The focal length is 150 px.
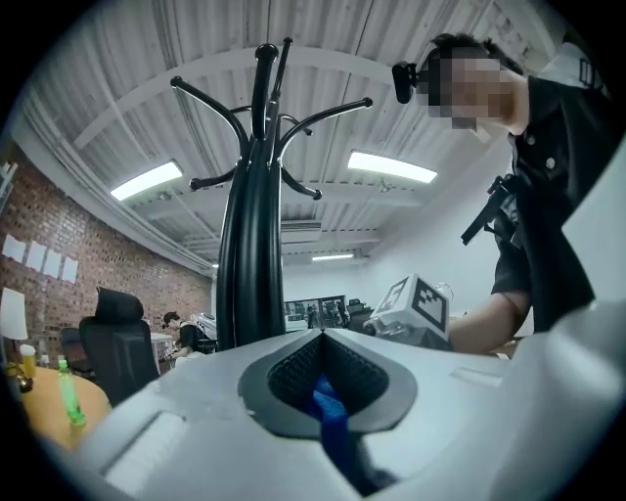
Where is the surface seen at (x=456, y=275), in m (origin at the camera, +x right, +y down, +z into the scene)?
(2.347, 0.328, 1.989)

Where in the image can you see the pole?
(251,275)

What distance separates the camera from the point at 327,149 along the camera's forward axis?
5.542 feet

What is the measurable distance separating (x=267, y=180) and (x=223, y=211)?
301.0 centimetres

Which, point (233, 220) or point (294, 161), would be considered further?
point (294, 161)

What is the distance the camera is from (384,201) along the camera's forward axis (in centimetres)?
237.9

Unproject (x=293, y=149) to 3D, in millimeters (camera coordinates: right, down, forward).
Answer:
(-315, -1360, 1633)

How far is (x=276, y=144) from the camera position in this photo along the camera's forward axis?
0.592 feet

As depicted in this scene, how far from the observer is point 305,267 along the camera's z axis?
5080 mm

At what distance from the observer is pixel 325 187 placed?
222.0 cm

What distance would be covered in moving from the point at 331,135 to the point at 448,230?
7.904ft

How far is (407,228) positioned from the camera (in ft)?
10.020

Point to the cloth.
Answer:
(330,415)

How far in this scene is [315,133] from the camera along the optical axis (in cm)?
146.3

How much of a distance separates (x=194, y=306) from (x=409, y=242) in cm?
596.3

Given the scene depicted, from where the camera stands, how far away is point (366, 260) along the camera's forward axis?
15.756ft

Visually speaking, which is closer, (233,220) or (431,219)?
(233,220)

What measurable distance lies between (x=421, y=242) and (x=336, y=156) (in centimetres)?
234.2

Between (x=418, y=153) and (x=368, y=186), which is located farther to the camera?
(x=368, y=186)
